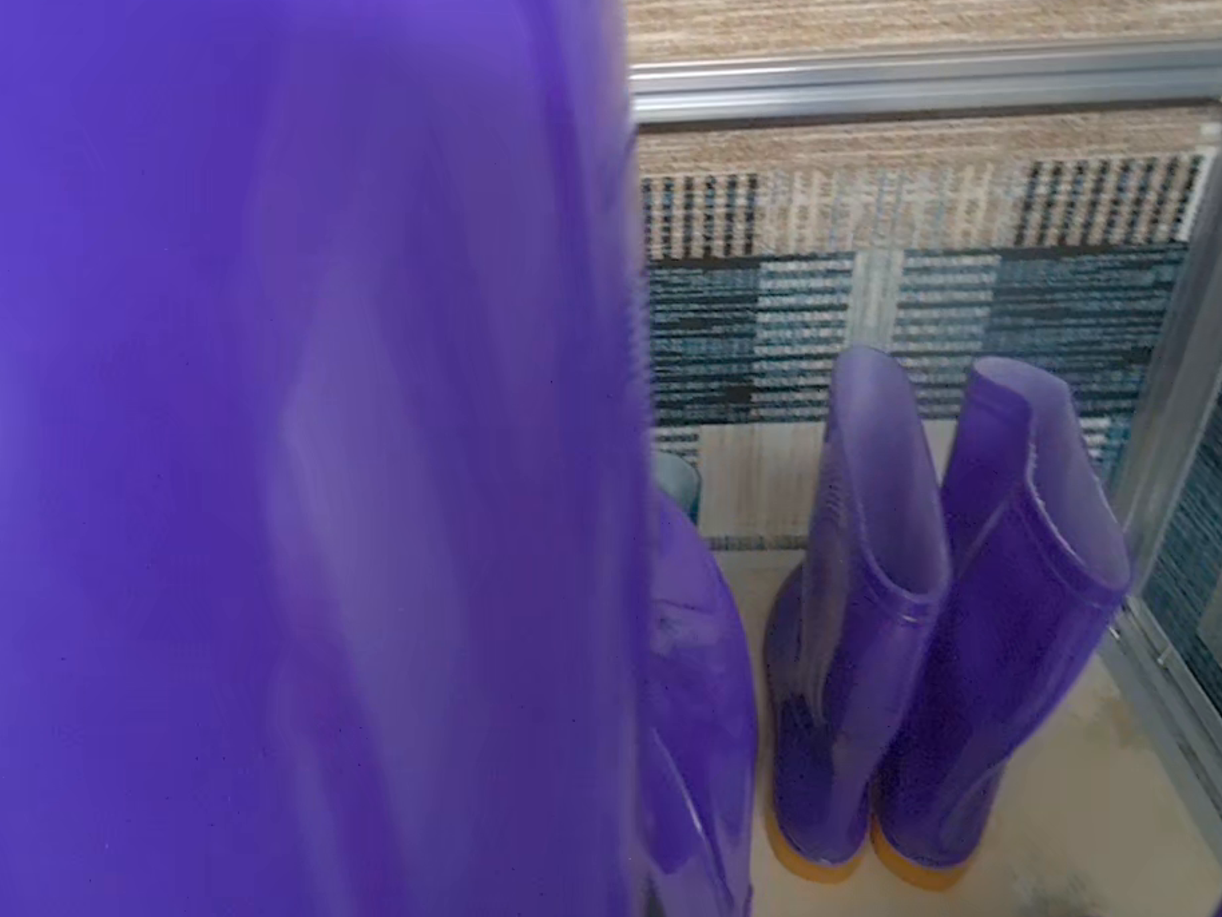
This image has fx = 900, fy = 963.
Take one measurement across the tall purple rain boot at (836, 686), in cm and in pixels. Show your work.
Physical size ≈ 28.2 cm
Edge pixels: (790, 867), (914, 388)
Apparent size = √((914 - 790)² + (867 - 388)²) = 495 px
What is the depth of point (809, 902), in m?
0.539
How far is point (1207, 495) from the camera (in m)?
0.679
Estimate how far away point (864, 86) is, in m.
0.585
